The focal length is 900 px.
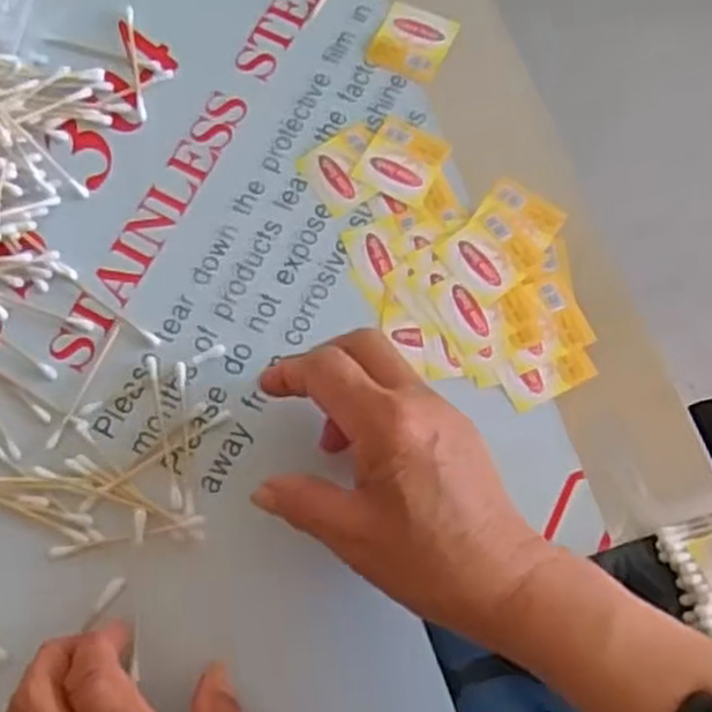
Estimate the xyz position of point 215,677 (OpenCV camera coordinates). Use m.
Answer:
(-0.058, 0.131, 0.372)

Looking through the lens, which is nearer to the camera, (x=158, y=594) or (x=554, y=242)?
(x=158, y=594)

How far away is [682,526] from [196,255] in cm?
25.7

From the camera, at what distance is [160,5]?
485 mm

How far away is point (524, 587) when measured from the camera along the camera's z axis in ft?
1.046

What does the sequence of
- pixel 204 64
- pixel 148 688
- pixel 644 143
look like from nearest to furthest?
1. pixel 148 688
2. pixel 204 64
3. pixel 644 143

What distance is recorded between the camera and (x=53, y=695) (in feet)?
1.103

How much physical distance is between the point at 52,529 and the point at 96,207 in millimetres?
161

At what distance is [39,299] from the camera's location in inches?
17.04

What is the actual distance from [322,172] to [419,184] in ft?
0.164

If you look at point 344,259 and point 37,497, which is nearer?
point 37,497

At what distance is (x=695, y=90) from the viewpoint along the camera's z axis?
0.938 m

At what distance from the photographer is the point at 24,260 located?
16.72 inches

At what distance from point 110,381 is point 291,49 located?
0.672 ft

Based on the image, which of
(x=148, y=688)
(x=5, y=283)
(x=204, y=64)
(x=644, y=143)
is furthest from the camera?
(x=644, y=143)

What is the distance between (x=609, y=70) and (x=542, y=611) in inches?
30.97

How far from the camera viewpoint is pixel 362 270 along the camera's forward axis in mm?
443

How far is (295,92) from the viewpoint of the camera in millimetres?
472

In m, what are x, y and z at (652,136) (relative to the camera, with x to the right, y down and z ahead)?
(0.312, -0.231, 0.950)

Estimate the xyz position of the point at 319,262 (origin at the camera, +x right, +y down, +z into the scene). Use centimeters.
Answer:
(-1.8, -4.7, 44.5)

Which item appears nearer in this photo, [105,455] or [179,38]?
[105,455]

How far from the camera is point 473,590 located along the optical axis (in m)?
0.320

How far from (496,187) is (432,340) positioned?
8.8cm
